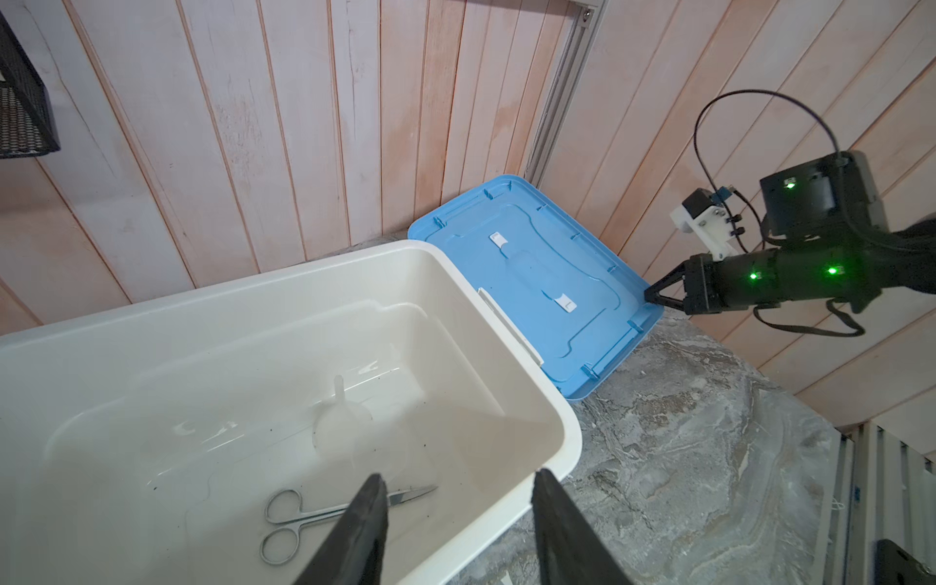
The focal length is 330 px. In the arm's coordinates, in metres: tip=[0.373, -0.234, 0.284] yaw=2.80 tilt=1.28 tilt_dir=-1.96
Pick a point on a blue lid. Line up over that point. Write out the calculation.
Blue lid: at (563, 287)
Going straight down, the gripper lands at: (423, 568)
Offset right in the picture ≈ 0.189 m
Offset up in the picture ≈ 0.327 m
Picture right, in the arm's axes = (cos(yaw), sin(yaw)) = (cos(2.80), sin(2.80)) = (-0.942, 0.335)
Picture up, in the arm's axes = (-sin(yaw), cos(yaw)) = (-0.335, -0.942)
Move = offset right × picture right + offset up × picture up = 0.189 × (-0.942, 0.335) + 0.327 × (-0.335, -0.942) = (-0.288, -0.245) m
Goal = tip + move = (0.373, -0.234) + (-0.288, -0.245) = (0.085, -0.479) m
Distance to move = √((-0.288)² + (-0.245)²) = 0.378 m
Already lined up (within 0.02 m)? 0.378 ≥ 0.02, so no
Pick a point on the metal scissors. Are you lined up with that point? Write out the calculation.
Metal scissors: at (303, 518)
Going straight down, the gripper lands at: (423, 568)
Offset right in the picture ≈ -0.101 m
Offset up in the picture ≈ 0.061 m
Picture right, in the arm's axes = (cos(yaw), sin(yaw)) = (cos(2.80), sin(2.80)) = (-0.942, 0.335)
Picture up, in the arm's axes = (-sin(yaw), cos(yaw)) = (-0.335, -0.942)
Move = offset right × picture right + offset up × picture up = -0.101 × (-0.942, 0.335) + 0.061 × (-0.335, -0.942) = (0.075, -0.091) m
Goal = tip + move = (0.373, -0.234) + (0.075, -0.091) = (0.448, -0.325) m
Distance to move = √(0.075² + (-0.091)²) = 0.118 m
Lined up (within 0.02 m)? 0.118 ≥ 0.02, so no
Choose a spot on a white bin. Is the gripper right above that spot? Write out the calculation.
White bin: at (164, 400)
Going straight down, the gripper lands at: (423, 568)
Offset right in the picture ≈ -0.215 m
Offset up in the picture ≈ 0.112 m
Picture right, in the arm's axes = (cos(yaw), sin(yaw)) = (cos(2.80), sin(2.80)) = (-0.942, 0.335)
Picture up, in the arm's axes = (-sin(yaw), cos(yaw)) = (-0.335, -0.942)
Move = offset right × picture right + offset up × picture up = -0.215 × (-0.942, 0.335) + 0.112 × (-0.335, -0.942) = (0.165, -0.178) m
Goal = tip + move = (0.373, -0.234) + (0.165, -0.178) = (0.538, -0.412) m
Distance to move = √(0.165² + (-0.178)²) = 0.243 m
Lined up (within 0.02 m)? 0.243 ≥ 0.02, so no
